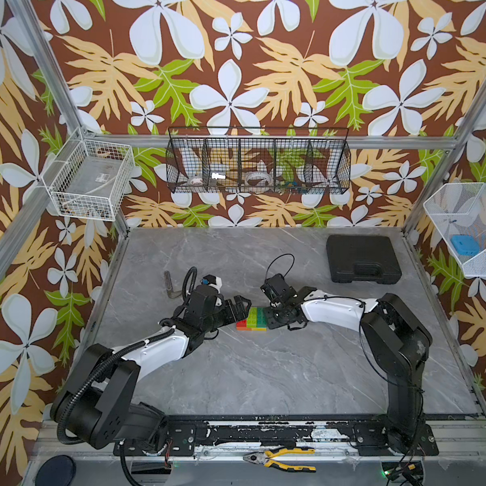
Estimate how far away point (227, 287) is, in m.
1.052
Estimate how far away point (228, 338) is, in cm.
93.5
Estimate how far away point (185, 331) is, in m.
0.657
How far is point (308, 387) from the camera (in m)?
0.844
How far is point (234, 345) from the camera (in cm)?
92.0
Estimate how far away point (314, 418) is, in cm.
80.6
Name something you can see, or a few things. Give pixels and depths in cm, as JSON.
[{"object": "blue object in basket", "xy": [465, 245], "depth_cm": 81.8}, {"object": "black plastic tool case", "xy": [350, 261], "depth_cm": 106.8}, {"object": "black mounting rail", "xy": [351, 434], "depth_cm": 77.3}]
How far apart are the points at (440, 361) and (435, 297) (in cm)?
28.6
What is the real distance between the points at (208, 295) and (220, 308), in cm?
7.8
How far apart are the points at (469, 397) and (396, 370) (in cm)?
51.4
